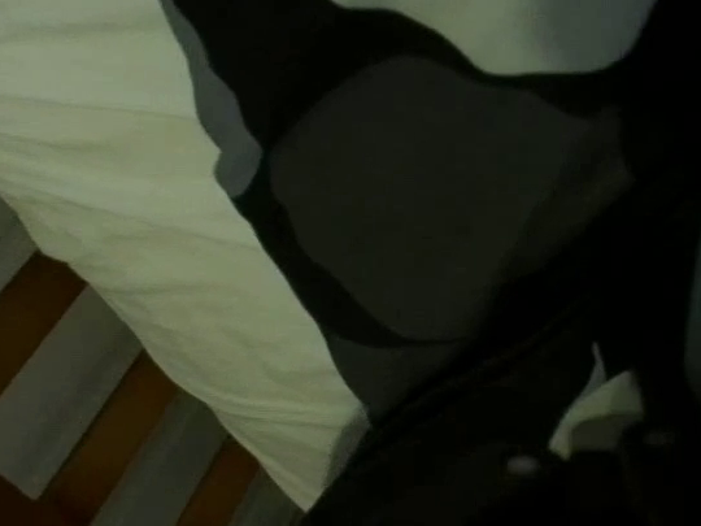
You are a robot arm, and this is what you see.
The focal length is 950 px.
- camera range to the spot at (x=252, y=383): 587mm.
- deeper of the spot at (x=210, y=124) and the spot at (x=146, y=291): The spot at (x=146, y=291).
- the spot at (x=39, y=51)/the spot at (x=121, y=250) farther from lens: The spot at (x=121, y=250).
